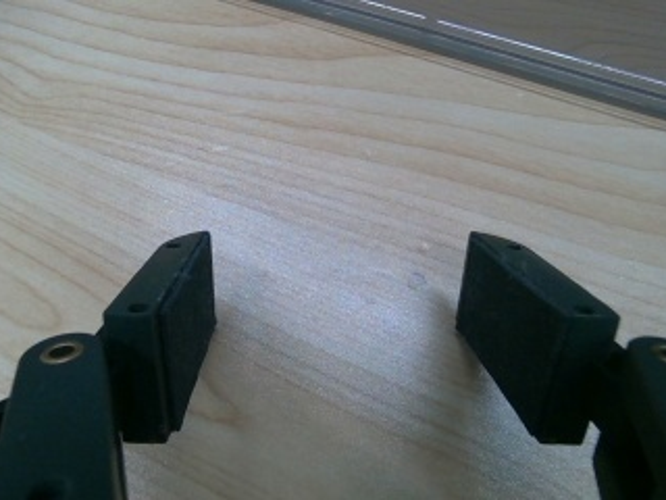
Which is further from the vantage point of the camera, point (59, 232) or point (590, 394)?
point (59, 232)

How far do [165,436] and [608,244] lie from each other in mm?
119

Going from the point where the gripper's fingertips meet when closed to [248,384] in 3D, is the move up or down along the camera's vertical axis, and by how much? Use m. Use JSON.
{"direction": "down", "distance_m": 0.024}

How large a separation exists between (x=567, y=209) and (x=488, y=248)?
56 mm

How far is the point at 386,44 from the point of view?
0.158m

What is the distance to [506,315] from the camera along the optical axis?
0.264 ft

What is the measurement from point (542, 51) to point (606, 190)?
0.057m

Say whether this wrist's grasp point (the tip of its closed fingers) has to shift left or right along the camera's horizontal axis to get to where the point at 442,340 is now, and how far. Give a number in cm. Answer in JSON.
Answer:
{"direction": "right", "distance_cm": 2.5}

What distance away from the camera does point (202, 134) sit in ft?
0.443

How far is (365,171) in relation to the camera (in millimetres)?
132

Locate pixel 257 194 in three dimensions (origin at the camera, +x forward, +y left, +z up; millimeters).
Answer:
(126, 21, 15)

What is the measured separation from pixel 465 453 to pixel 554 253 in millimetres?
58

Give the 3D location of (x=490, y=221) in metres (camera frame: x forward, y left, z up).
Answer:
(0.127, -0.043, 0.008)

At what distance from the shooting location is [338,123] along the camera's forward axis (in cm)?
14.0

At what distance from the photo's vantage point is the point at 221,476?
0.092 meters

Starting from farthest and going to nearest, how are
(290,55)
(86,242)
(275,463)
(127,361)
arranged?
(290,55) > (86,242) > (275,463) > (127,361)

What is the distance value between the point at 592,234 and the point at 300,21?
4.66 inches

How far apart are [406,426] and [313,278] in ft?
0.133

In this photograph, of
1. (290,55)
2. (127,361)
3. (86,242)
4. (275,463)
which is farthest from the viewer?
(290,55)

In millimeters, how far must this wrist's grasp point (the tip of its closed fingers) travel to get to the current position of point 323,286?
4

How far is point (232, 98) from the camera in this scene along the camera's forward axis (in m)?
0.143

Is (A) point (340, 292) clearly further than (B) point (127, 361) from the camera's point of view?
Yes

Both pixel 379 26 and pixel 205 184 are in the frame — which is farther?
pixel 379 26

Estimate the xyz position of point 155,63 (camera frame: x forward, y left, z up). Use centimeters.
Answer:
(14.9, 6.0, 6.3)

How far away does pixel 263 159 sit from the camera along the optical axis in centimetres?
13.2

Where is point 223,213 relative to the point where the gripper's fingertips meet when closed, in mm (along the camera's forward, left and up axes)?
(9, 31, 16)

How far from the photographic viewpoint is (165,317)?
0.213 feet
